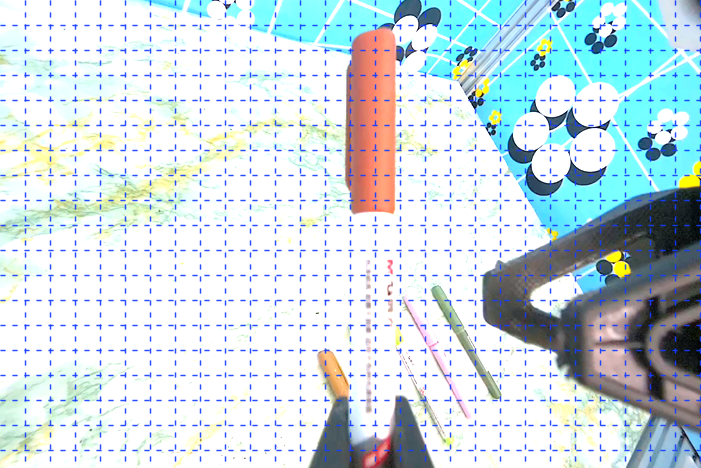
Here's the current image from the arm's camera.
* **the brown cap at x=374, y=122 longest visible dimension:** 41 mm.
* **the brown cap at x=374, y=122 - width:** 12 mm.
